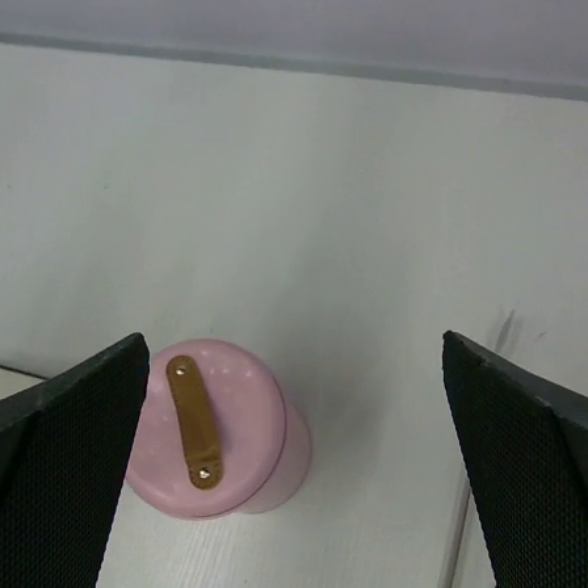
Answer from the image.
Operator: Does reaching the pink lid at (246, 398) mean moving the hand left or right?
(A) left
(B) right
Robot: (A)
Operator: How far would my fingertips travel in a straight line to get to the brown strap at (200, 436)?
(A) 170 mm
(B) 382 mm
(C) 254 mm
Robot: (A)
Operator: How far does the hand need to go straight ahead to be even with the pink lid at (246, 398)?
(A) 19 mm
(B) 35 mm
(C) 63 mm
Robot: (C)
